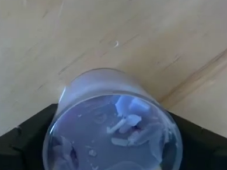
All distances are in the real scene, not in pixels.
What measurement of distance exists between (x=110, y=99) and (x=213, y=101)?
7.2cm

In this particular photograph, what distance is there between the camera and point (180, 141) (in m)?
0.078

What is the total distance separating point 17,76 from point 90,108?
5.3cm

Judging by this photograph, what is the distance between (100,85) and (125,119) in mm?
17

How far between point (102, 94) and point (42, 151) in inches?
1.31

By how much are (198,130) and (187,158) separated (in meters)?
0.012

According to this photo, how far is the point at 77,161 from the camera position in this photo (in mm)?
79

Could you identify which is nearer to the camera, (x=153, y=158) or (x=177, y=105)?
(x=153, y=158)

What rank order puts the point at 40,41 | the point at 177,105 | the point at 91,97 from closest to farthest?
the point at 91,97 → the point at 40,41 → the point at 177,105

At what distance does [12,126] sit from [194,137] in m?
0.096

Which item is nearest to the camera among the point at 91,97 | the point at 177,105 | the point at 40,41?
the point at 91,97

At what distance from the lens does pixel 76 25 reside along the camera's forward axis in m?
0.094

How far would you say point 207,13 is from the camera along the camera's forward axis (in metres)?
0.100

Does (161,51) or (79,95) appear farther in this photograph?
(161,51)

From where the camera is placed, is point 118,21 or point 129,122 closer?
point 129,122

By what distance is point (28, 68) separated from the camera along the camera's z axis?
9.7cm

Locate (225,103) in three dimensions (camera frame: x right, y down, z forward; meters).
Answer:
(0.063, 0.010, 0.117)

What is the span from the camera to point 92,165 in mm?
80

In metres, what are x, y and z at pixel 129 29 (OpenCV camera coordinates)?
(0.008, -0.028, 0.098)

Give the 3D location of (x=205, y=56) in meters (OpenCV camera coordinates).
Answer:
(0.048, -0.015, 0.107)

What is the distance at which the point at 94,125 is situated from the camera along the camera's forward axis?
2.94 inches

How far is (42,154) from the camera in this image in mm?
73

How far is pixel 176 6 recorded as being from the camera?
97mm
